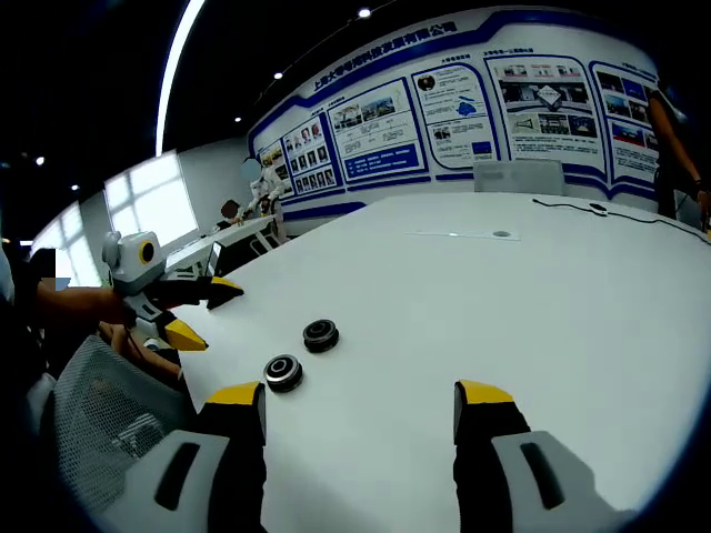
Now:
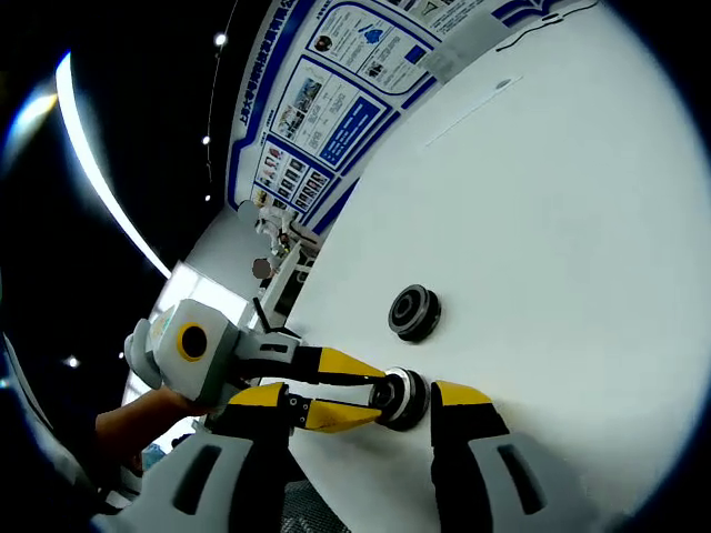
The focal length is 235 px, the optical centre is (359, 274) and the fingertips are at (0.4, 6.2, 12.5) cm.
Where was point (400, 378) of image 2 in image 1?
[292, 363]
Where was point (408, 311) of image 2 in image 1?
[318, 332]
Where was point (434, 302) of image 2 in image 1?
[335, 337]
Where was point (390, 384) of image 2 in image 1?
[285, 362]
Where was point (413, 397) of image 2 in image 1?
[292, 376]
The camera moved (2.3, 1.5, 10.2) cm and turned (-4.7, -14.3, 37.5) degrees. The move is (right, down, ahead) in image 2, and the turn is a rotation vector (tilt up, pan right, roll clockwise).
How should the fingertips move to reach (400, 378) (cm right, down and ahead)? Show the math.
In image 1: (292, 363)
Lens distortion: too large to triangulate
Depth ≈ 14.0 cm
Right of the camera ≈ 2.6 cm
Down from the camera ≈ 6.7 cm
From the fingertips = (right, down, depth) - fingertips = (2.6, 6.7, 14.0) - (0.4, 6.2, 12.5) = (2.2, 0.5, 1.5) cm
If I closed now, would that point be between the fingertips? maybe
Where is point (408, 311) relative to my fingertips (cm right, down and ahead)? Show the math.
In image 1: (318, 332)
Lens distortion: small
With the camera's turn undone = (318, 332) rotated by (4.7, 14.3, -37.5) degrees = (410, 308)
Shift in y = 308 - 311 = -3 px, too small to triangulate
Depth ≈ 16.9 cm
Right of the camera = (x - centre x) · depth / focal length = (408 - 359) · 16.9 / 235 = 3.5 cm
Down from the camera = (y - centre y) · depth / focal length = (311 - 274) · 16.9 / 235 = 2.7 cm
From the fingertips = (right, down, depth) - fingertips = (3.5, 2.7, 16.9) - (0.4, 6.2, 12.5) = (3.1, -3.5, 4.4) cm
If I closed now, would that point be between the fingertips? no
